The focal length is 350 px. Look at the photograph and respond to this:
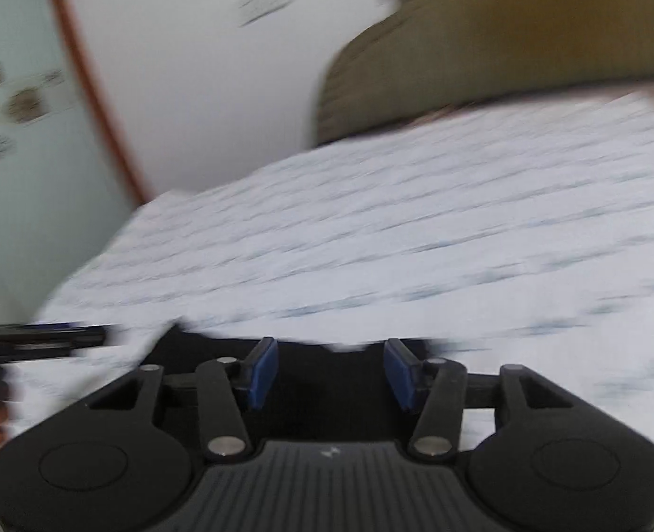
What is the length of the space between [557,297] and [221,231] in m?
0.532

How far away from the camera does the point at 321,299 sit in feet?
1.126

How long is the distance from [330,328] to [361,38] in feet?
3.191

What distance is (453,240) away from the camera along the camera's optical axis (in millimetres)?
340

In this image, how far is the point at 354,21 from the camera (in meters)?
0.902

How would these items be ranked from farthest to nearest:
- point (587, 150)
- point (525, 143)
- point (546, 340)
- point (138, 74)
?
point (138, 74) > point (525, 143) > point (587, 150) > point (546, 340)

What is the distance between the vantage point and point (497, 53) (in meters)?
0.837

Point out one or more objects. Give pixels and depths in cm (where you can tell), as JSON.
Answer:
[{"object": "sheet", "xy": [435, 243], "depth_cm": 34.7}, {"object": "pants", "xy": [327, 408]}]

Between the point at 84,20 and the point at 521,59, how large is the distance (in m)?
1.667

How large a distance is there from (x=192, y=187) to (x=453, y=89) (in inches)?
40.67

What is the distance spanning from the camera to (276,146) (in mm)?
1177

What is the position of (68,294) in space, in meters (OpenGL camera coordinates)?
(-0.566, -0.067, -0.618)

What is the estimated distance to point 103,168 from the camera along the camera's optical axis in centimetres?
116.7

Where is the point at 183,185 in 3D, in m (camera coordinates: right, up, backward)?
(-0.583, 0.325, -1.317)

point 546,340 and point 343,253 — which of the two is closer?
point 546,340

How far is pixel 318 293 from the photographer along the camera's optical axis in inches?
13.90

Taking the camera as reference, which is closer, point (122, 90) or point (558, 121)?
point (558, 121)

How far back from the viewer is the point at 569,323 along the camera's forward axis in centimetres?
20.5
